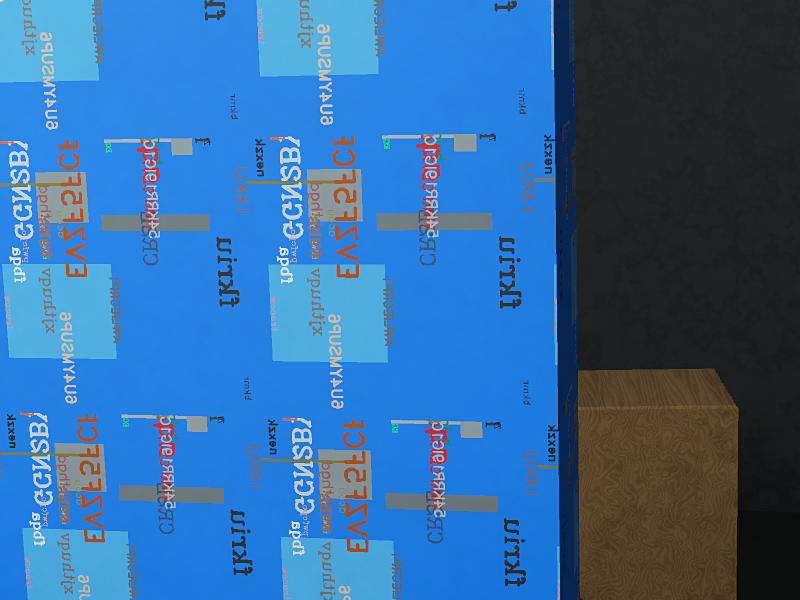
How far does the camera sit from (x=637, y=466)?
2.430 m

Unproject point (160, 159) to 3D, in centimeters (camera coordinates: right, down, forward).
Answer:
(-5.0, -2.9, 32.6)

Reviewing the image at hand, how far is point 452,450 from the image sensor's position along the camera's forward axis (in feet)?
1.067

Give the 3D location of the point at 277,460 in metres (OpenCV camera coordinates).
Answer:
(-0.026, 0.034, 0.333)

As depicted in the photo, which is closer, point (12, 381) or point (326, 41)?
point (326, 41)

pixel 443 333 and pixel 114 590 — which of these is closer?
pixel 443 333

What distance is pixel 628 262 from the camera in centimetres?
342.4

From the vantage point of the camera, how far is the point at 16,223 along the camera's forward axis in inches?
13.16

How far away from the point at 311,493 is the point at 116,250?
0.218ft

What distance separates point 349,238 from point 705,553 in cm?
222.2

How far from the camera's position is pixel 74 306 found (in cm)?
33.5

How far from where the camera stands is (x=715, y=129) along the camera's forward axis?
3.329m

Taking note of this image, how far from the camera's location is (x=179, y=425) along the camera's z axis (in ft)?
1.102

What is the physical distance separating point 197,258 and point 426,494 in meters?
0.069

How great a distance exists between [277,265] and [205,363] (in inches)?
1.07

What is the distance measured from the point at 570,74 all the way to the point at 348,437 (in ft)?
0.311

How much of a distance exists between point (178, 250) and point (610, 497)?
85.46 inches

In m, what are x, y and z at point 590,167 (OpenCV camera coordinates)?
(0.417, -0.290, 3.405)

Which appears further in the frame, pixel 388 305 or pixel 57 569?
pixel 57 569

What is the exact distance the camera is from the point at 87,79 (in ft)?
1.068

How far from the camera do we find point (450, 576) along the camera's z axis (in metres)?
0.331
